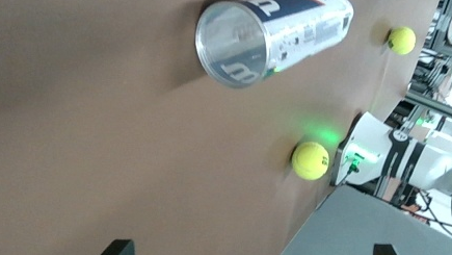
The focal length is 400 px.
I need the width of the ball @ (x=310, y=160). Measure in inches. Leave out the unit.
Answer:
2.6
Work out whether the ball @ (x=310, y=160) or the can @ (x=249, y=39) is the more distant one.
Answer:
ball
